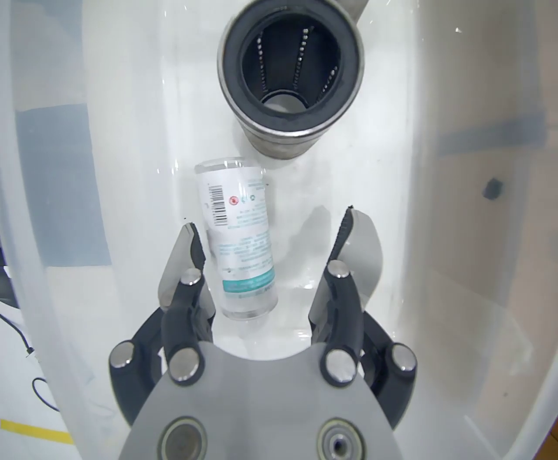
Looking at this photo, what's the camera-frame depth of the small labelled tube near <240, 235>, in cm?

11.1 cm.

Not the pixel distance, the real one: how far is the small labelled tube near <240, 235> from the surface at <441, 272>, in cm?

12.5 cm.

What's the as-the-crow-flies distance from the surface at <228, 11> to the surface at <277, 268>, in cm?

17.6 cm.

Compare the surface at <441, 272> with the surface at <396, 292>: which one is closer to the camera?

The surface at <441, 272>.

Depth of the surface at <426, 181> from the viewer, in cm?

13.3 cm.

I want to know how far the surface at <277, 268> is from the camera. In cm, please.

15.6 cm.

